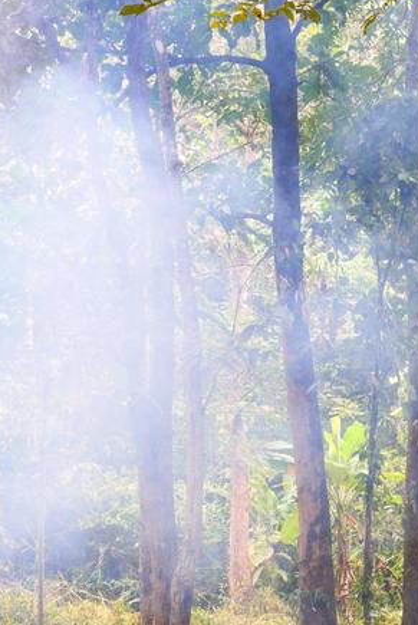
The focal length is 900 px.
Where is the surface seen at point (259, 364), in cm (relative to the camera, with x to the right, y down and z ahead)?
(74, 73, 1314)

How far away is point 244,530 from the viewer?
1565 cm

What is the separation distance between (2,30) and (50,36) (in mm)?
487

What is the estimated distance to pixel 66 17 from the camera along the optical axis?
9068 mm

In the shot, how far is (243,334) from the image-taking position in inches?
403

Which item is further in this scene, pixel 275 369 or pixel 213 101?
pixel 275 369

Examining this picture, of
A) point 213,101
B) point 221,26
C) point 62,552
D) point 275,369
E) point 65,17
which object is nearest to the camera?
point 221,26

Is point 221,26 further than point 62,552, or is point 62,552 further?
point 62,552

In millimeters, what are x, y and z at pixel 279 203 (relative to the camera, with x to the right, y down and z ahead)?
(759, -1180, 9589)

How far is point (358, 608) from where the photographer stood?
44.7 ft

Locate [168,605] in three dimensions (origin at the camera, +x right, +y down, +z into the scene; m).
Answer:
(-0.31, 2.31, 7.39)

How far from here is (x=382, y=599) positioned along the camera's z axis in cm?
1450

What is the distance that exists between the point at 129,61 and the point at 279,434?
8.77m

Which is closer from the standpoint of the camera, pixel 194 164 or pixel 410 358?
pixel 410 358

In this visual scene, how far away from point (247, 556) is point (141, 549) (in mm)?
5519

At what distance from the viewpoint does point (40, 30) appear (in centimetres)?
905

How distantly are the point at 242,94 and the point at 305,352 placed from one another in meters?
3.45

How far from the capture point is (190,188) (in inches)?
431

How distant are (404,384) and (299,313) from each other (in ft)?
6.40

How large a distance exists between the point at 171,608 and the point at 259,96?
233 inches

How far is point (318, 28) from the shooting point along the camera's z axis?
1054 cm

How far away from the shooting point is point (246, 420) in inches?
590

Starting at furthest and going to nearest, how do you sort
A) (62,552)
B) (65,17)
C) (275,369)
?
(62,552) > (275,369) > (65,17)
